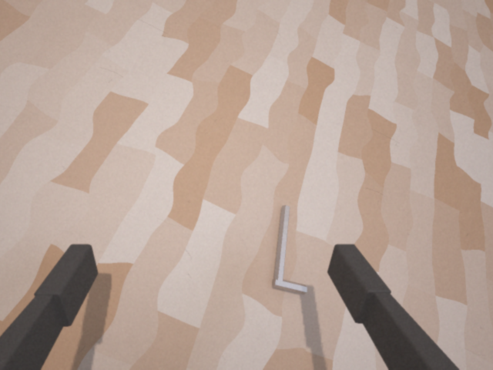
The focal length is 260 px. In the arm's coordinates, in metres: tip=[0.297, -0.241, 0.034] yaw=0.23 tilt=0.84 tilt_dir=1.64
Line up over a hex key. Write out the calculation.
Hex key: at (281, 257)
Spot straight below the gripper: (200, 265)
Error right in the image ≈ 0.046 m
Error up in the image ≈ 0.005 m
Image right, in the arm's axes = (cos(yaw), sin(yaw)) = (cos(0.23), sin(0.23)) = (0.974, 0.228)
Image up, in the arm's axes = (-sin(yaw), cos(yaw)) = (-0.228, 0.974)
Move = error right × image right + error up × image up = 0.046 × (0.974, 0.228) + 0.005 × (-0.228, 0.974) = (0.044, 0.015) m
Goal = tip + move = (0.297, -0.241) + (0.044, 0.015) = (0.341, -0.226) m
Distance to move = √(0.044² + 0.015²) = 0.046 m
Lined up already (within 0.02 m)? 0.046 ≥ 0.02, so no
